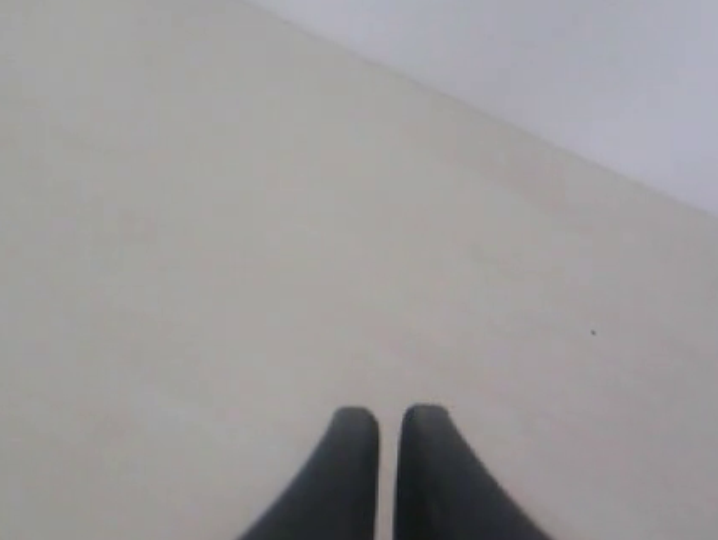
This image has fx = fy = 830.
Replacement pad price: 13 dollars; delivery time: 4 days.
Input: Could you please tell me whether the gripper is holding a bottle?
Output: No, it isn't.
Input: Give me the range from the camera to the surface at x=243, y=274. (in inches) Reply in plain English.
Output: Roughly 16.9 inches.
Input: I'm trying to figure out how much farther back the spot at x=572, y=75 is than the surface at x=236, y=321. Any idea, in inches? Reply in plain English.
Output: The spot at x=572, y=75 sits 9.1 inches further back.
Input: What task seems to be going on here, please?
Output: No clear task is visible; the gripper is over or facing a mostly bare, pale surface.
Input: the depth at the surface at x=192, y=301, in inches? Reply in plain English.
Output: 15.8 inches or so.
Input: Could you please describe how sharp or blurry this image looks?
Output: The image looks soft and somewhat blurry, with little fine detail.
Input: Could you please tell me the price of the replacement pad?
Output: The replacement pad costs 13 dollars.
